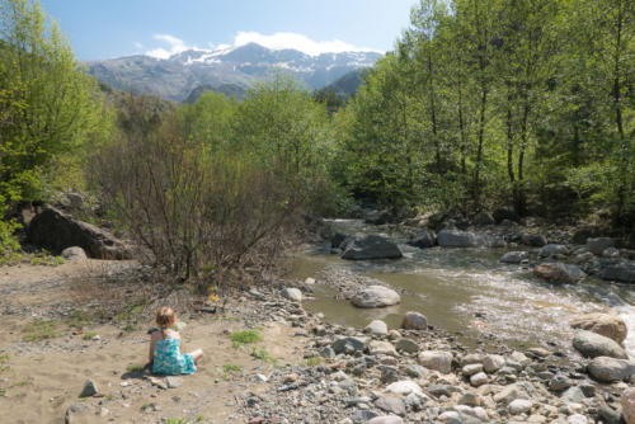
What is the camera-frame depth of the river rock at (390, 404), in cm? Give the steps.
Opposite edges: (375, 400), (405, 408)
Physical span across the line of sight ≈ 41.4 cm
Span in pixels = √((405 - 375)² + (408 - 400)²) = 31 px
Focal length ≈ 370 px
Depth = focal length × physical span / span in pixels = 370 × 41.4 / 31 = 494.1 cm
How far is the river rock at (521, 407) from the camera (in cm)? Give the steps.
Opposite edges: (507, 406), (533, 406)
Physical span across the line of sight ≈ 35.5 cm
Span in pixels = 533 - 507 = 26 px
Depth = focal length × physical span / span in pixels = 370 × 35.5 / 26 = 505.2 cm
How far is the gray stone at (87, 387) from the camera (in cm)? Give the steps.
Opposite edges: (80, 392), (98, 392)
Physical span across the line of sight ≈ 23.2 cm
Span in pixels = 98 - 80 = 18 px
Depth = focal length × physical span / span in pixels = 370 × 23.2 / 18 = 476.9 cm
